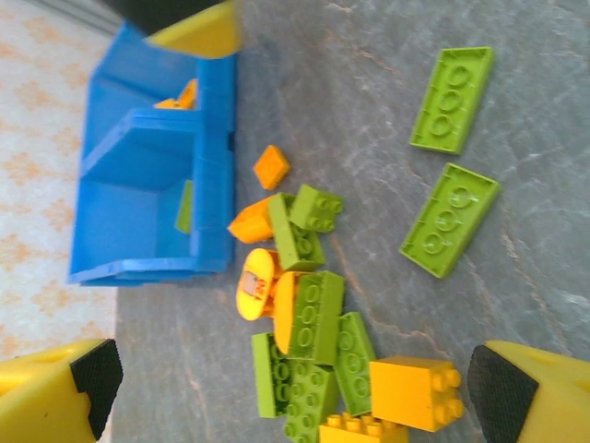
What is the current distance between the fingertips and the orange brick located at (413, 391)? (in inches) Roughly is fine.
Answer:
5 in
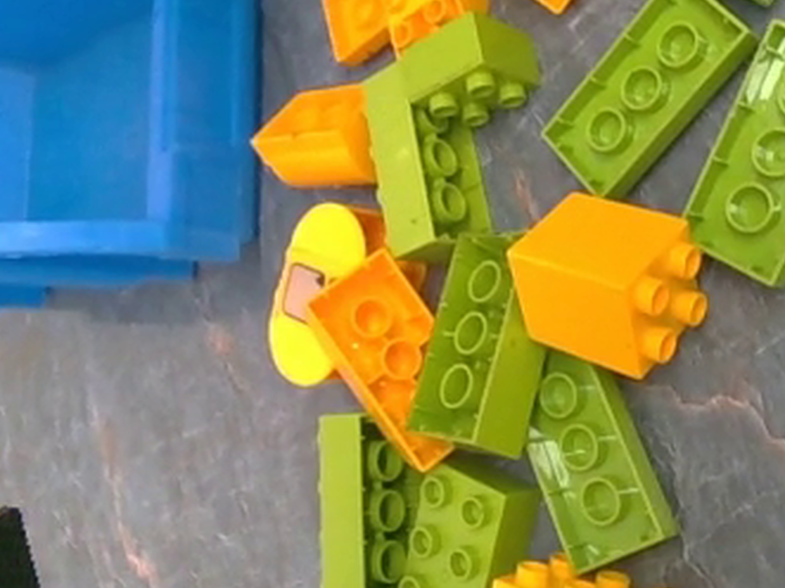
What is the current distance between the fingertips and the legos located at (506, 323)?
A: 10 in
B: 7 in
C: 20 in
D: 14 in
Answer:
B
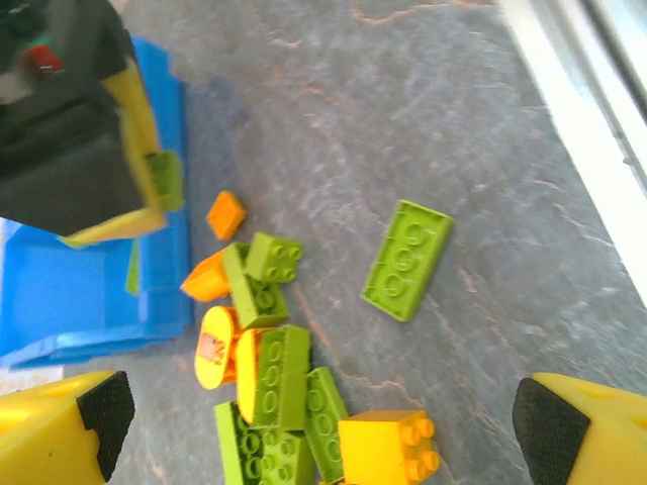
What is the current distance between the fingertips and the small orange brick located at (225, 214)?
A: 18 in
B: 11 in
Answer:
B
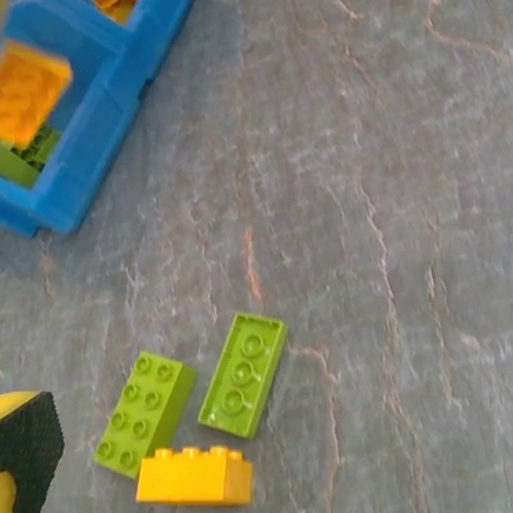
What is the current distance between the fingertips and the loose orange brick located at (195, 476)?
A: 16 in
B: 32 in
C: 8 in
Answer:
C
